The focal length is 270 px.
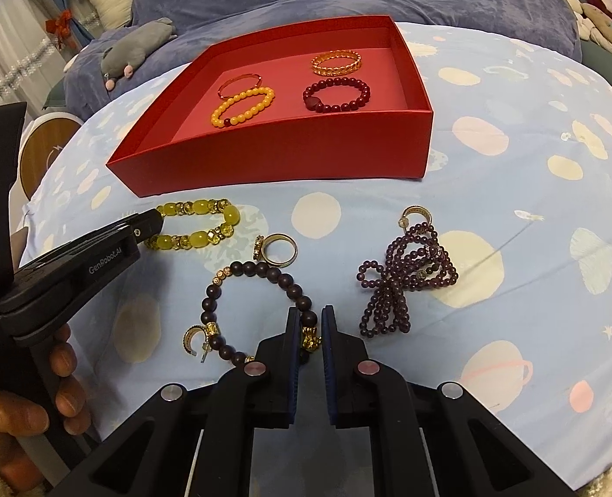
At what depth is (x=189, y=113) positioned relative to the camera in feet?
0.888

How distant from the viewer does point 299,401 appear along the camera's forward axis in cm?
11.0

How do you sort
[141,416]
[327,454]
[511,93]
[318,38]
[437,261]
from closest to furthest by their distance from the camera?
[141,416]
[327,454]
[437,261]
[511,93]
[318,38]

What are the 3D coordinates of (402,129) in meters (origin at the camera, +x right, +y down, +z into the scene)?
(0.049, -0.061, 0.123)

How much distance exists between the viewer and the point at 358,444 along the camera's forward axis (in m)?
0.095

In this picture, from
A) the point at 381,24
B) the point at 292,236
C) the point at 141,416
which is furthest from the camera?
the point at 381,24

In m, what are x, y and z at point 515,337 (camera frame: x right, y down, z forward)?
(0.102, 0.043, 0.097)

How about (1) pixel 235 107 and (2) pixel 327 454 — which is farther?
(1) pixel 235 107

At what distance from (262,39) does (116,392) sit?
40.0cm

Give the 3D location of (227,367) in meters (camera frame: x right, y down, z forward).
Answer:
(-0.041, 0.061, 0.125)

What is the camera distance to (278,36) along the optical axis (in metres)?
0.267

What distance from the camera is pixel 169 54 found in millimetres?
751

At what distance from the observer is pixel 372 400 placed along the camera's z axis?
66 mm

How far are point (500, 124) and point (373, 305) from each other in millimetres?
188

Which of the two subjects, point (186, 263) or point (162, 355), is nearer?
point (162, 355)

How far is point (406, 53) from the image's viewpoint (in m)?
0.156

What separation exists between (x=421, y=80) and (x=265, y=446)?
0.212 m

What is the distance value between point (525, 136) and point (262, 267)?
0.748 feet

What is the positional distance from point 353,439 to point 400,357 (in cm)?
4.3

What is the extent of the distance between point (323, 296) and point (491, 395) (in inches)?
3.88

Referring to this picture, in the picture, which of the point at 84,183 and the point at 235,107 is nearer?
the point at 235,107

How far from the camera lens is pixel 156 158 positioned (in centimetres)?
16.4

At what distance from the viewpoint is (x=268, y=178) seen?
0.575ft
